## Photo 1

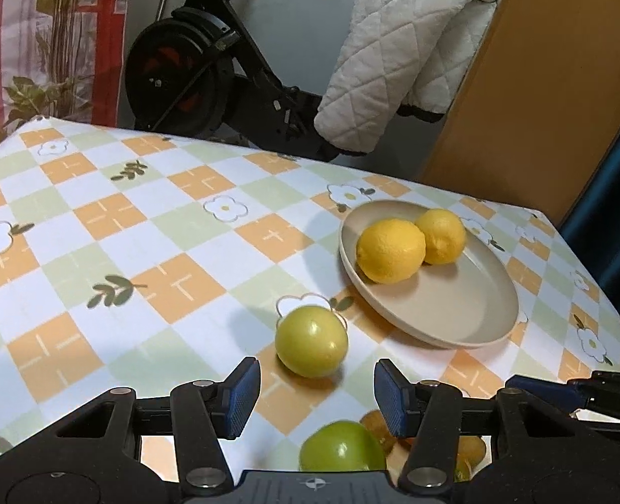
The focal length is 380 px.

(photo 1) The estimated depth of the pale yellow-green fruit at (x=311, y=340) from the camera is 22.5 cm.
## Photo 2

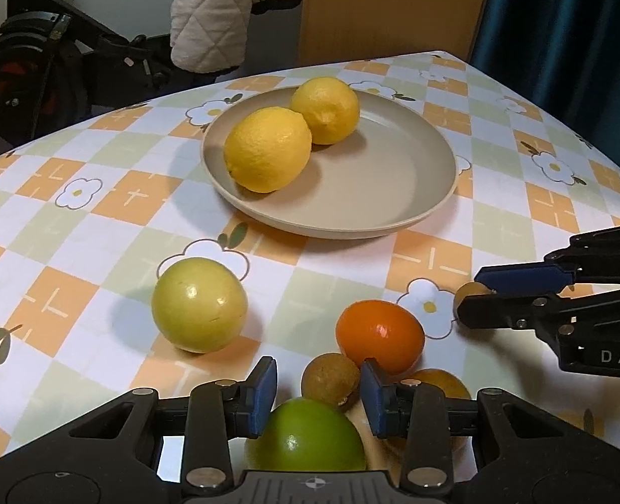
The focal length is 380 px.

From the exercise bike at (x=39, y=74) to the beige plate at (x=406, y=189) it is 112.6 cm.
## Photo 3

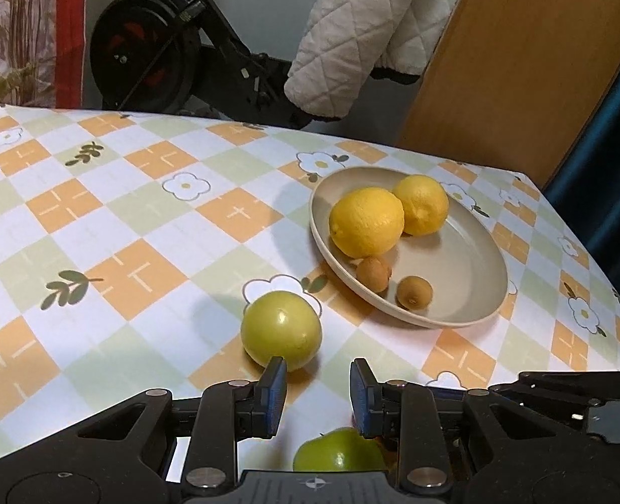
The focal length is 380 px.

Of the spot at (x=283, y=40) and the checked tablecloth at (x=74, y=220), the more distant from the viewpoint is the spot at (x=283, y=40).
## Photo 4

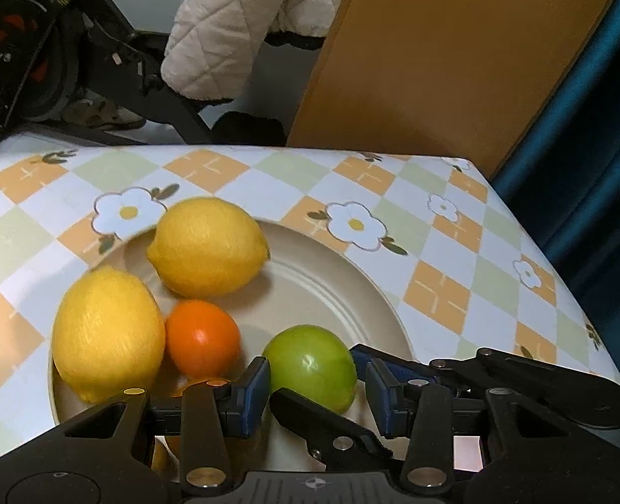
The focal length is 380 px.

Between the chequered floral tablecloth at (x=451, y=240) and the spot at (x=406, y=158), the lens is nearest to the chequered floral tablecloth at (x=451, y=240).
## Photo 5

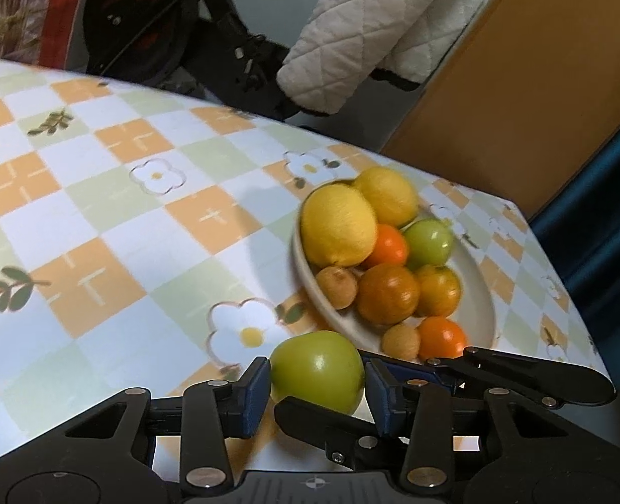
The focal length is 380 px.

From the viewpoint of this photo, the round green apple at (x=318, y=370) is 15.6 cm away.
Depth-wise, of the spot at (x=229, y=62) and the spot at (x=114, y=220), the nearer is the spot at (x=114, y=220).
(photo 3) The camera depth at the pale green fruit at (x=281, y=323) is 20.3 cm.
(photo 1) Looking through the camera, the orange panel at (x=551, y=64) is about 50.5 cm away.
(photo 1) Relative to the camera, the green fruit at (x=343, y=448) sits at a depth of 17.1 cm.
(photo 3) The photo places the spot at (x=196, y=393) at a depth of 20.0 cm.
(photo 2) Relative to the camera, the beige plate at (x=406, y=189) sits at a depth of 28.2 cm.
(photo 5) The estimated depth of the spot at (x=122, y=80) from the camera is 105.5 cm.
